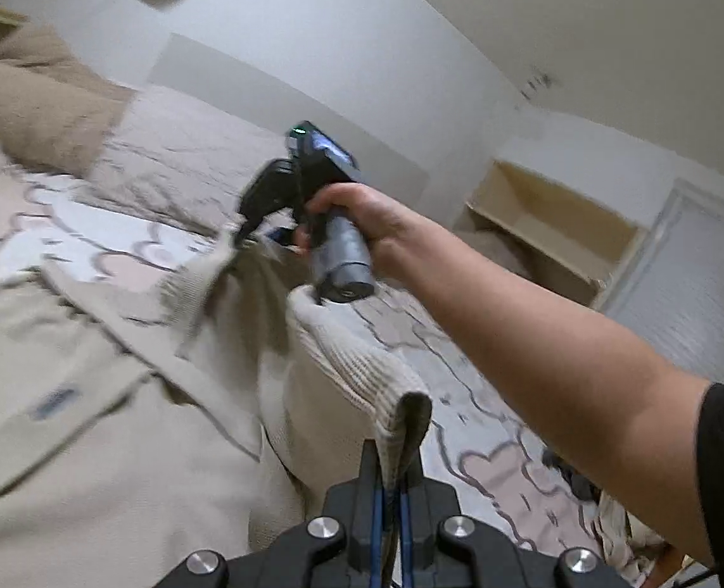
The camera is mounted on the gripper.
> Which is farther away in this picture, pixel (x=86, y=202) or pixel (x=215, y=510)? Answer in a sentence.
Out of pixel (x=86, y=202) and pixel (x=215, y=510), the one further from the camera is pixel (x=86, y=202).
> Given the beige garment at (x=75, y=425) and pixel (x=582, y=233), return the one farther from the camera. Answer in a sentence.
Checking the beige garment at (x=75, y=425) against pixel (x=582, y=233), the farther from the camera turns out to be pixel (x=582, y=233).
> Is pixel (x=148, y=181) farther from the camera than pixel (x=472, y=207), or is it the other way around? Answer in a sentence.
As for pixel (x=148, y=181) and pixel (x=472, y=207), the farther away is pixel (x=472, y=207).
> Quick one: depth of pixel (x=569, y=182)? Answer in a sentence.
Judging by eye, pixel (x=569, y=182) is 135.3 cm from the camera.
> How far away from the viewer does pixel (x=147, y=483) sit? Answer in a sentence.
Judging by eye, pixel (x=147, y=483) is 25.6 cm from the camera.
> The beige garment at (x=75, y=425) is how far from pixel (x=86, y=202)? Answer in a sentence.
As the crow flies, pixel (x=86, y=202) to the beige garment at (x=75, y=425) is 55.3 cm.
